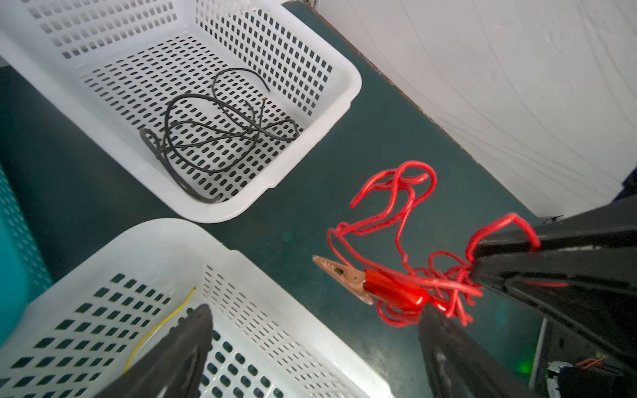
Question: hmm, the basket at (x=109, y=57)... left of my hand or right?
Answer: Left.

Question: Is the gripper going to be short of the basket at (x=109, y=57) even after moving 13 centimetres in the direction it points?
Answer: Yes.

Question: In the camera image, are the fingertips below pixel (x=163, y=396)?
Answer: No.

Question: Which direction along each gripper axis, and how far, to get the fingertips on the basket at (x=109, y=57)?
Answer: Left 28.3 centimetres; up 10.5 centimetres; forward 30.0 centimetres.

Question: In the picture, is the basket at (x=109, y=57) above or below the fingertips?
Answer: Above.

